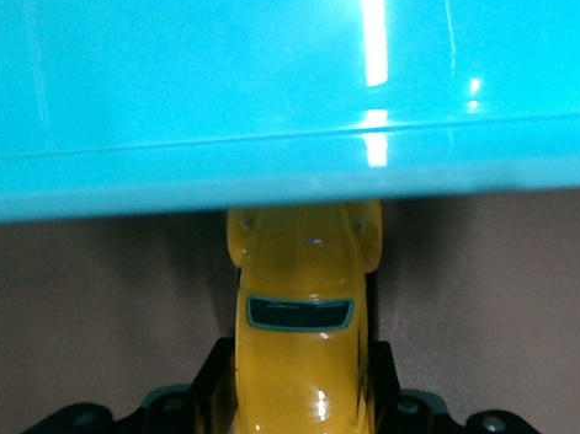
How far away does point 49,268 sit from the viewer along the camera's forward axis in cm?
17.8

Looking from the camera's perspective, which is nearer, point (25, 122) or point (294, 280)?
point (294, 280)

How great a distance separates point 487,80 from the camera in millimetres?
151

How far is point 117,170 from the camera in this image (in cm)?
15.8

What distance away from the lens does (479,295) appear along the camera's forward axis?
16.3 centimetres

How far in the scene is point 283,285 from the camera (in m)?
0.14

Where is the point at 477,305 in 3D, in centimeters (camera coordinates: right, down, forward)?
(6.6, 3.1, 16.3)

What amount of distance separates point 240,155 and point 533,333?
0.12 metres

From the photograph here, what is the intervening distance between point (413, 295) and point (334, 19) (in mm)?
98

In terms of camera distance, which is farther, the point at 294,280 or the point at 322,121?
the point at 322,121

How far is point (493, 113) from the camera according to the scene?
15.2 centimetres

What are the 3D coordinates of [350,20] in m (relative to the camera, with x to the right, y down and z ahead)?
(0.020, -0.065, 0.154)

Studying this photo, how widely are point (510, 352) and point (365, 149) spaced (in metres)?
0.09

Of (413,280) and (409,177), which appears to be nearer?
(409,177)

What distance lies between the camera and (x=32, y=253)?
0.18 meters

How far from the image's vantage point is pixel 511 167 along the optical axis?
0.14 m

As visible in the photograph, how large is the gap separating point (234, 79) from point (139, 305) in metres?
0.09

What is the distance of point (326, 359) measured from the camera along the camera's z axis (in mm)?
127

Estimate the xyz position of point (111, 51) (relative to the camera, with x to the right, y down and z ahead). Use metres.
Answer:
(-0.060, -0.056, 0.164)

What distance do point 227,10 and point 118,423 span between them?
126mm

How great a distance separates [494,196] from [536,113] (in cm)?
3.0
